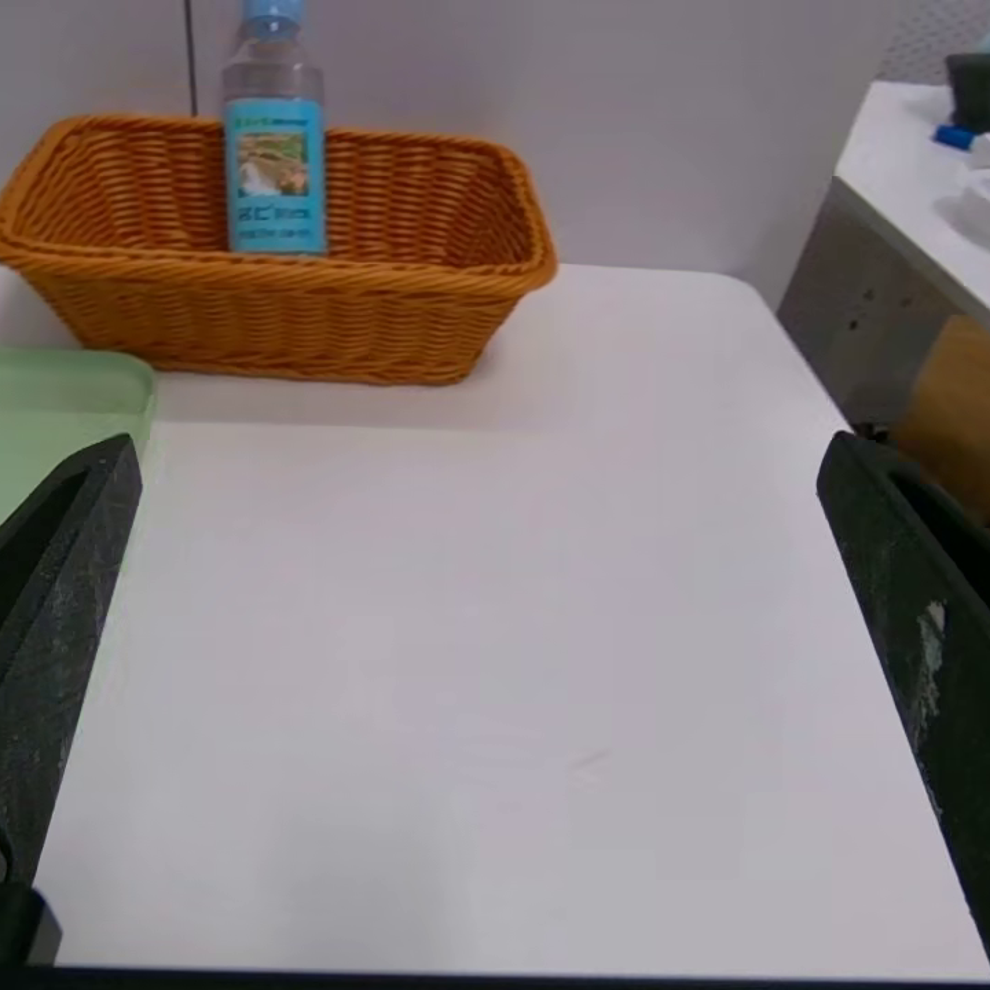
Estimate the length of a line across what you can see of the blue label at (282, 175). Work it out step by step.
Actual span: about 5.4 cm
Opposite edges: (228, 177), (324, 175)
Span in pixels = sqrt((324 - 228)^2 + (177 - 175)^2) = 96 px
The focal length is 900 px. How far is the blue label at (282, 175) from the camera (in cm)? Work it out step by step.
Depth = focal length * actual span / span in pixels = 900 * 5.4 / 96 = 50.6 cm
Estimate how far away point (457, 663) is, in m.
0.376
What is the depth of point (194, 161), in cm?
57.5
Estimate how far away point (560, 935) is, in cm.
29.6
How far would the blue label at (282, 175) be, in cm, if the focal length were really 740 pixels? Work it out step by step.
Depth = focal length * actual span / span in pixels = 740 * 5.4 / 96 = 41.6 cm
